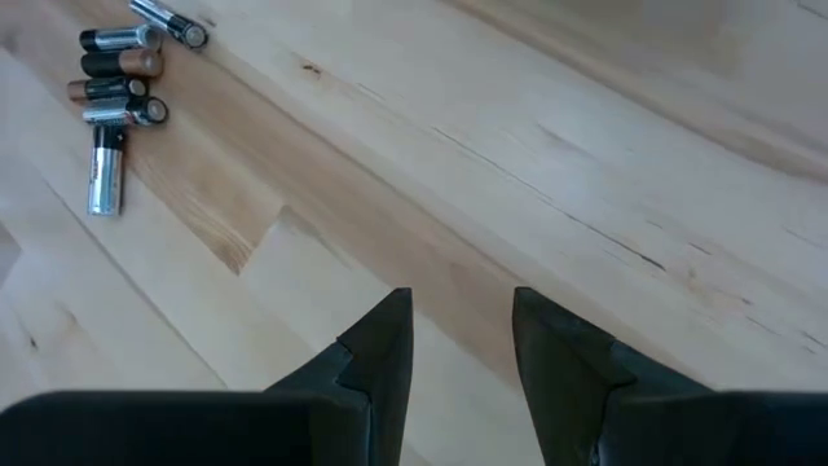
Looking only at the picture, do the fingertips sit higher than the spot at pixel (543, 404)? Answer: yes
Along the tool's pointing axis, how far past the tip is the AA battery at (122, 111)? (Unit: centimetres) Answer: 13.5 centimetres
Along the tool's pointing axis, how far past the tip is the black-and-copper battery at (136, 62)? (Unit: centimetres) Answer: 14.6 centimetres
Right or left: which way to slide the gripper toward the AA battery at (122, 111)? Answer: left
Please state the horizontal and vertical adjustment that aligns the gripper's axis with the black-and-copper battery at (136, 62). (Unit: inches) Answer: left: 6.5 inches, up: 2.6 inches
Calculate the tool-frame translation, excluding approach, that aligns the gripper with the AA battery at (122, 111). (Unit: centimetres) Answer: left: 17.0 centimetres, up: 4.1 centimetres
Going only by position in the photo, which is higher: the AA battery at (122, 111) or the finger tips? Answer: the AA battery at (122, 111)
